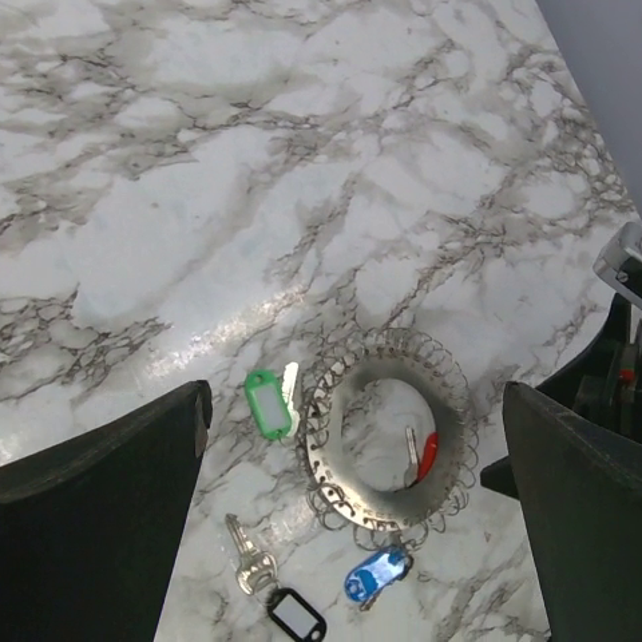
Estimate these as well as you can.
To bring the tool in line with the green-tagged key at <270, 411>, nudge it left.
To be in line with the blue-tagged key at <387, 567>, the fingertips should slide 1.4 cm right.
Measured sideways from the fingers, the position of the stiff silver key at <258, 569> is 7.0 cm left.
